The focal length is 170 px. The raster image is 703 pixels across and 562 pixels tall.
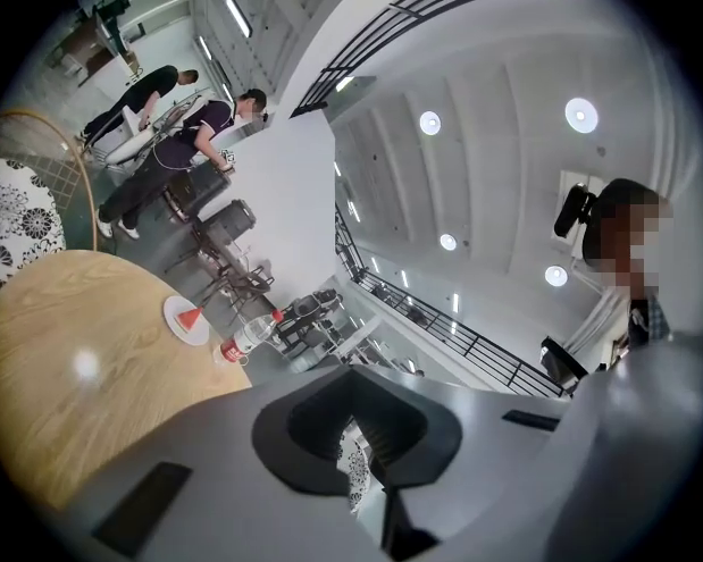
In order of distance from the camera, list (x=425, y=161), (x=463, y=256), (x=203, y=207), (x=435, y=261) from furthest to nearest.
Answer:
(x=435, y=261) → (x=463, y=256) → (x=425, y=161) → (x=203, y=207)

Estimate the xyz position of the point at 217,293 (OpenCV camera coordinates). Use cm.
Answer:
(-175.1, 16.3, 191.1)

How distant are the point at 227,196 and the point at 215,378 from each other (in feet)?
11.36

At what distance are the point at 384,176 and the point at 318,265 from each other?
4.14 meters

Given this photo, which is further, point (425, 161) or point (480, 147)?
point (425, 161)

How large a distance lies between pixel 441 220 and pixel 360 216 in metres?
3.98

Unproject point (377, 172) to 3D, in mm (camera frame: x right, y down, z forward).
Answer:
(952, -3998, 5631)

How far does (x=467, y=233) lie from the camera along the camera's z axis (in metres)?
4.37

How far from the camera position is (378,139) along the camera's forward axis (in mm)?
4712

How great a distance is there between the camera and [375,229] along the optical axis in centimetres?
758.7

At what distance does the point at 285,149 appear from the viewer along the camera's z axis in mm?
2836

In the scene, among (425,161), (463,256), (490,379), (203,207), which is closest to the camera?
(203,207)

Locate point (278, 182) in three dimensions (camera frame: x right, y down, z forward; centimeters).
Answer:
(-144.3, -196.8, 299.2)

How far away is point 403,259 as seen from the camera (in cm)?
689.4

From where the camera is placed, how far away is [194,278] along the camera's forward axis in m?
1.58

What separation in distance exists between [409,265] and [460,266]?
2.04 meters

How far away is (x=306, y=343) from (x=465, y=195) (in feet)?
17.18

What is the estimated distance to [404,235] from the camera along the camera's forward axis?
6421mm

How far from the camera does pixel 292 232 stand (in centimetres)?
349.9

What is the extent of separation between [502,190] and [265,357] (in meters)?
5.80

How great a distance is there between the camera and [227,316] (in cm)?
182.6

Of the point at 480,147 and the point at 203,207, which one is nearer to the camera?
the point at 203,207
